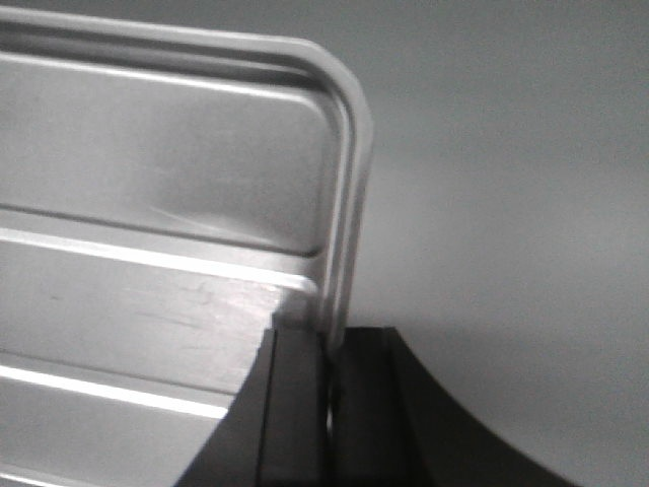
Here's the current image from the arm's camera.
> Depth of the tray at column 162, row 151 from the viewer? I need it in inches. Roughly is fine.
5
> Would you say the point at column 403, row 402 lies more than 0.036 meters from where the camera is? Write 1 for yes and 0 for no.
1
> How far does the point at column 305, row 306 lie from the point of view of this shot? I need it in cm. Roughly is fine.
12
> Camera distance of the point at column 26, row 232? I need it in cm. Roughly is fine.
13
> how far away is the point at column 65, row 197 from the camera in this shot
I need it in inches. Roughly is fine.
5
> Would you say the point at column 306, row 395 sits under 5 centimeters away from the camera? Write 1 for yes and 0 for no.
0
